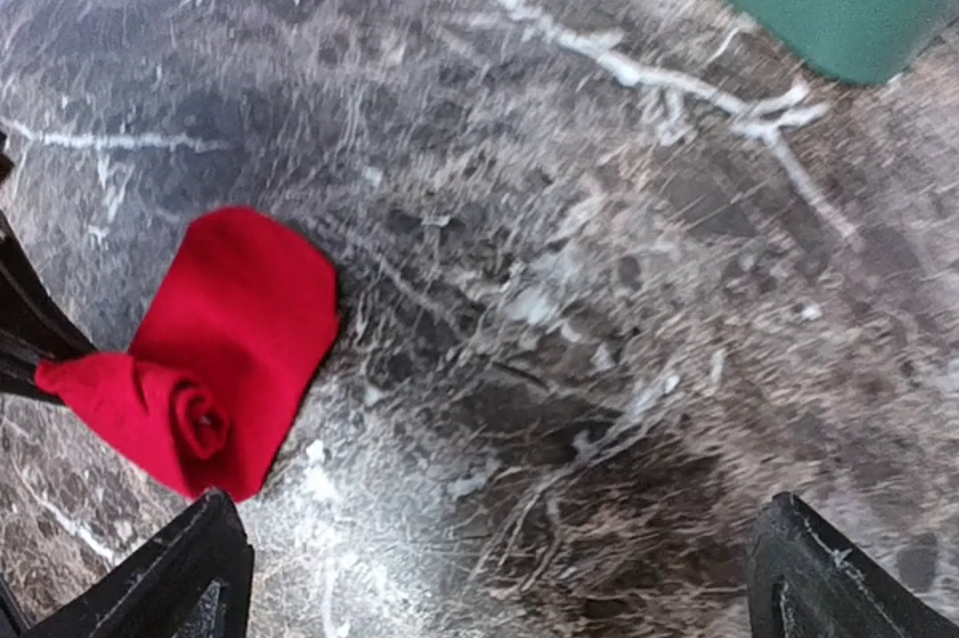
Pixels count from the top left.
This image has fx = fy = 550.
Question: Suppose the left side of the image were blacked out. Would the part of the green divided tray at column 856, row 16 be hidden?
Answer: No

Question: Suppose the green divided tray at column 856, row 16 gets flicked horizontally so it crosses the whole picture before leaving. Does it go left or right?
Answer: Left

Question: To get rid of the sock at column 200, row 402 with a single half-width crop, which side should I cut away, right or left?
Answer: Left

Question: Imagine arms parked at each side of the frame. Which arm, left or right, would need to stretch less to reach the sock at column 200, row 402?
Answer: Left

